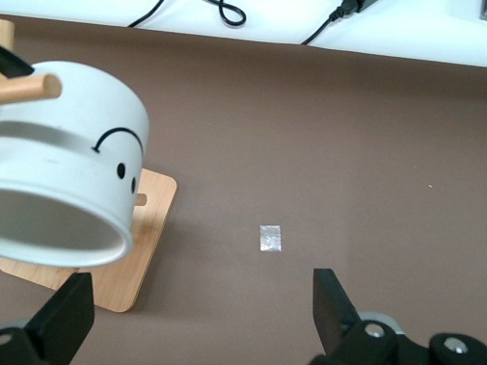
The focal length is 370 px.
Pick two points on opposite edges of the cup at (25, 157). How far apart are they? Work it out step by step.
Actual size ≈ 11.4 cm
Edge pixels: (11, 258), (40, 62)
Size in the image = √((40 - 11)² + (258 - 62)²) = 198 px
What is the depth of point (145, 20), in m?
0.570
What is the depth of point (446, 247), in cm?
44.3
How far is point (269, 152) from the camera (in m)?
0.485
